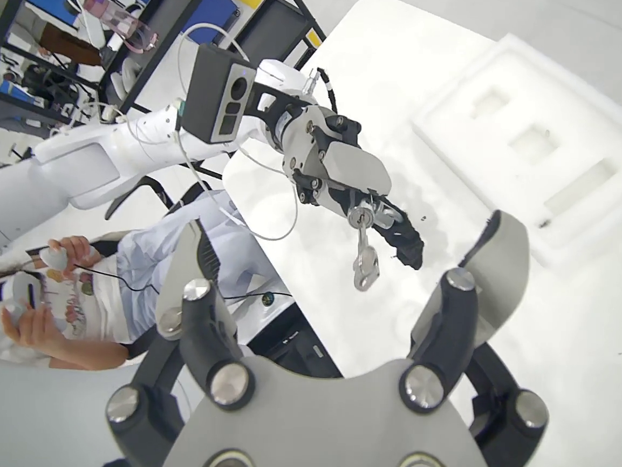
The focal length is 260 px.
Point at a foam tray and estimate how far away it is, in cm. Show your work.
Position in the image: (539, 149)
Opposite edges: (485, 203), (600, 92)
Apparent size = sqrt((600 - 485)^2 + (203 - 92)^2) = 160 px
Actual size ≈ 21.7 cm
Depth = focal length * actual size / apparent size = 260 * 21.7 / 160 = 35.3 cm
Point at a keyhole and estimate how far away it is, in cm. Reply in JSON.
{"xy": [360, 212], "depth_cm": 18.0}
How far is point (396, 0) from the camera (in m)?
0.529
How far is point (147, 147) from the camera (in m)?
0.348
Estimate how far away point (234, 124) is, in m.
0.215
